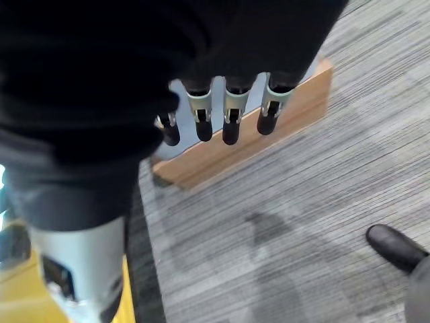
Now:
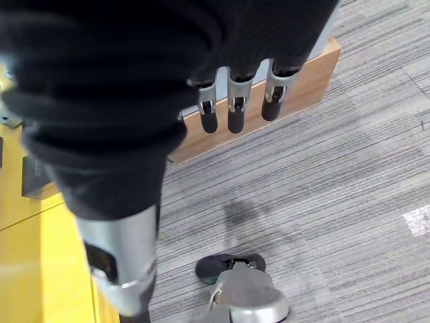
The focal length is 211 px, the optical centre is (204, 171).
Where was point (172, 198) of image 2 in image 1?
[186, 225]
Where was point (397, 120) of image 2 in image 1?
[409, 127]
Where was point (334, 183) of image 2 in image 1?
[349, 198]
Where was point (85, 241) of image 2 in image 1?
on the gripper
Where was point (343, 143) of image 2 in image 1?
[354, 156]
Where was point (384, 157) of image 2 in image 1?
[400, 166]
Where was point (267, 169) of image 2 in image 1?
[277, 189]
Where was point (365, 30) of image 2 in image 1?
[362, 41]
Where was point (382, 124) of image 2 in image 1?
[393, 133]
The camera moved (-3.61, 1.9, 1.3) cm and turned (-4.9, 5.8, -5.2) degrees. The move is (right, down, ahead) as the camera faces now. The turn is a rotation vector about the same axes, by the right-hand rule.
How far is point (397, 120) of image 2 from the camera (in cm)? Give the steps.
Same point in image 1: (409, 127)
Lens distortion: small
Without the rotation = (409, 127) rotated by (4.9, -5.8, 5.2) degrees = (378, 129)
Disparity in x = 378 - 397 = -19 px
Pixels from centre = 378 - 204 = 174 px
Depth = (focal length * move right - pixels from centre * move ahead) / disparity = (211 * (-3.61) - 174 * 1.3) / (-19) = (-761.71 - 226.2) / (-19) = -987.91 / (-19) = 52.0 cm
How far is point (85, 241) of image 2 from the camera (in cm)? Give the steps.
Same point in image 1: it moves with the camera, so can't triangulate
Estimated depth ~ 6.6 cm
